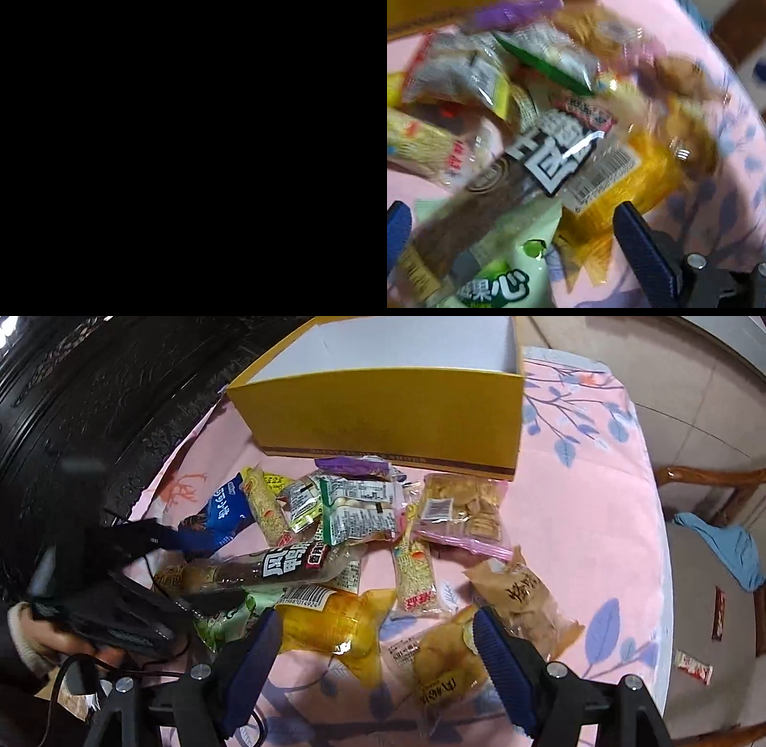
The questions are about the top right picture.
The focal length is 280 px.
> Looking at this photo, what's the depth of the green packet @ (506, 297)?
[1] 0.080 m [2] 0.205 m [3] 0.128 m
[3]
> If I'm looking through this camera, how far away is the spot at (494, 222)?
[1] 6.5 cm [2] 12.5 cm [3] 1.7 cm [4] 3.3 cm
[2]
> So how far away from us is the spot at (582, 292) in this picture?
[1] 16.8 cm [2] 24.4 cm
[1]
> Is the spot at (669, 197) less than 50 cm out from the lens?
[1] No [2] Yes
[2]
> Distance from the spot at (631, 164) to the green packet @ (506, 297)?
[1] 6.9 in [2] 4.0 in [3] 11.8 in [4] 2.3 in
[2]
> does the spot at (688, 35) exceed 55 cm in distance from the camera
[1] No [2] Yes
[1]
